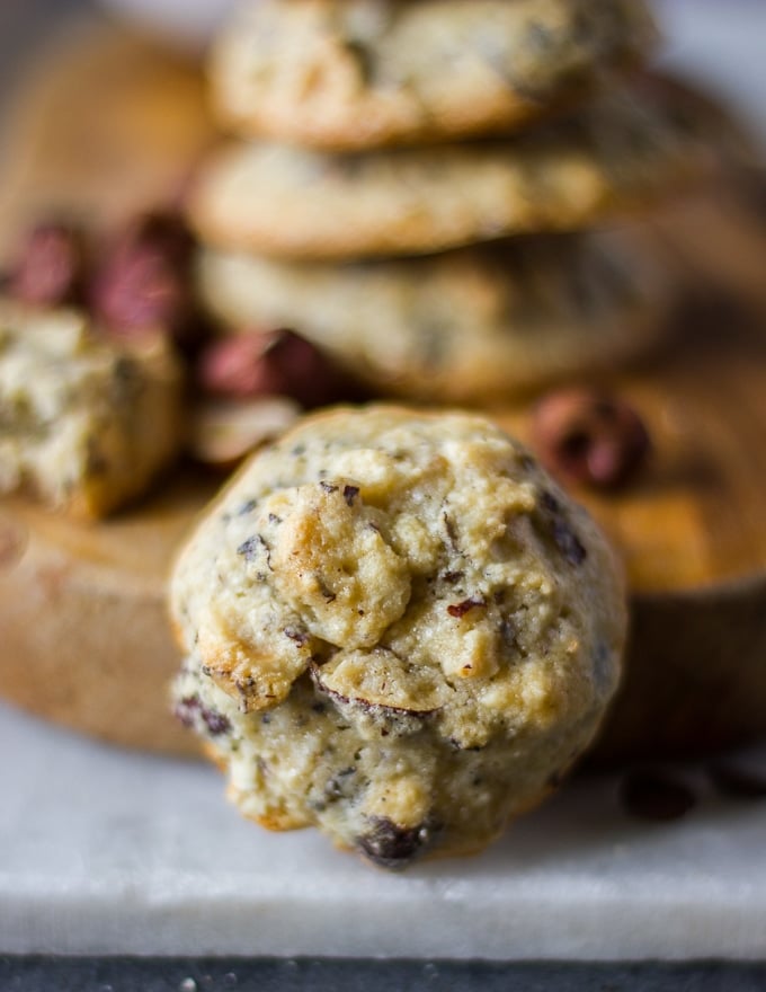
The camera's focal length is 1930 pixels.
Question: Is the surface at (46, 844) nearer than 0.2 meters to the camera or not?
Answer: No

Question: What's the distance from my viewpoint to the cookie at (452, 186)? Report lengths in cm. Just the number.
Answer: 26.7

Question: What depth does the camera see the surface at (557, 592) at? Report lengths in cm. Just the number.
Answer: 21.8

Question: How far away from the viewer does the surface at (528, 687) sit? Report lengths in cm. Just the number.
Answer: 21.4

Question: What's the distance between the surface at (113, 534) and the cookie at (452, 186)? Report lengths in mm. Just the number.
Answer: 68

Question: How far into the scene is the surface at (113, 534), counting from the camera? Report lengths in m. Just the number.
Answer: 0.249

